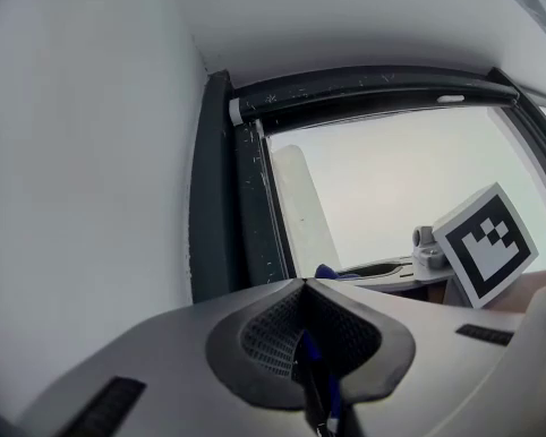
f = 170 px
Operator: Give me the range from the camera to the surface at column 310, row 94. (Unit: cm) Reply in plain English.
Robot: Along the camera's viewing axis, the surface at column 310, row 94 is 20.3 cm out.
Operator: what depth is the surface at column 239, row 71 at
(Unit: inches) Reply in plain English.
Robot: The camera is separated from the surface at column 239, row 71 by 10.6 in.
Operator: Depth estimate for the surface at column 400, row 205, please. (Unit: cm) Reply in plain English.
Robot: From the lens, the surface at column 400, row 205 is about 23.7 cm away.
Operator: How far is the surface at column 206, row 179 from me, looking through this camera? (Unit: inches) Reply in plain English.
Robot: In this image, the depth of the surface at column 206, row 179 is roughly 6.8 in.
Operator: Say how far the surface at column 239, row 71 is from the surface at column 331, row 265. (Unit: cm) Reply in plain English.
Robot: Measured in 3D, the distance from the surface at column 239, row 71 to the surface at column 331, row 265 is 39.0 cm.
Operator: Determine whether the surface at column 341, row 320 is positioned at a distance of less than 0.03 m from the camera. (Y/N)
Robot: N
